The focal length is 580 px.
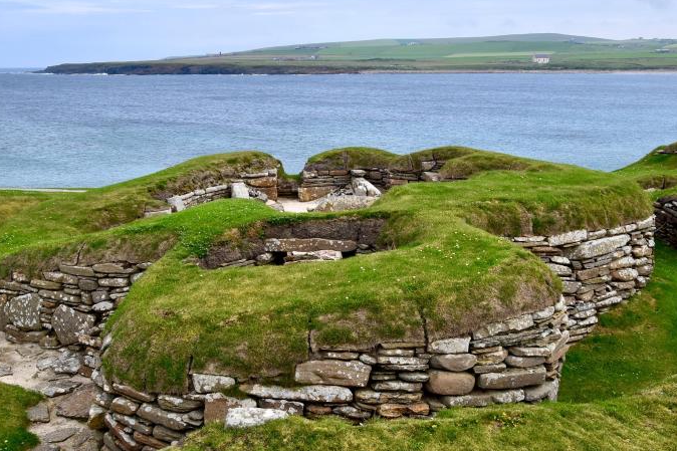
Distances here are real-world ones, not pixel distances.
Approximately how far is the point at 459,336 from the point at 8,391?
36.5 feet

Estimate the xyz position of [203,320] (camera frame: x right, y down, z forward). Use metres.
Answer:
(-2.61, 1.84, 11.08)

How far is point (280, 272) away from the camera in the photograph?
13014 mm

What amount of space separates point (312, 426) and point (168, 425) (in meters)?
2.78

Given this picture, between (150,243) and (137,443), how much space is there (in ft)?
22.8

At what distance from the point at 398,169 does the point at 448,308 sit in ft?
63.0

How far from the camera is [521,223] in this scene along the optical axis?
54.1 feet

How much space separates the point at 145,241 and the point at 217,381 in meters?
7.52

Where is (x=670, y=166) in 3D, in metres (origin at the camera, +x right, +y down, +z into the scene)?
(18.31, -3.28, 32.87)

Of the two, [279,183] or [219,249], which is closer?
[219,249]

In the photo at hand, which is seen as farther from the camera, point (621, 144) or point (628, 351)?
point (621, 144)

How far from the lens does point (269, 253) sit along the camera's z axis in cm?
1617

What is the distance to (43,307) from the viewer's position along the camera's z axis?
16.7m

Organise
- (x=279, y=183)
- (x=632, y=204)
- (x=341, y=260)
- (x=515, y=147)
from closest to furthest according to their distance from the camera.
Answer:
(x=341, y=260) < (x=632, y=204) < (x=279, y=183) < (x=515, y=147)

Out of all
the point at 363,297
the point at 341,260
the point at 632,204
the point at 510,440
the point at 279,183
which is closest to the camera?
the point at 510,440

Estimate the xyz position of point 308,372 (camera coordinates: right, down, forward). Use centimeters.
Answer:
(-53, 260, 1029)

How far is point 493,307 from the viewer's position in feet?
37.1

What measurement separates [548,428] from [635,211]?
10.7 m

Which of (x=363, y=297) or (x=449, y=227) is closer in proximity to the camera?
(x=363, y=297)

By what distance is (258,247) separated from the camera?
53.1ft

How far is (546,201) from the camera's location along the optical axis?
17096 millimetres

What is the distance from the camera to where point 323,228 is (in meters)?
16.8

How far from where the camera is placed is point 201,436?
929 centimetres
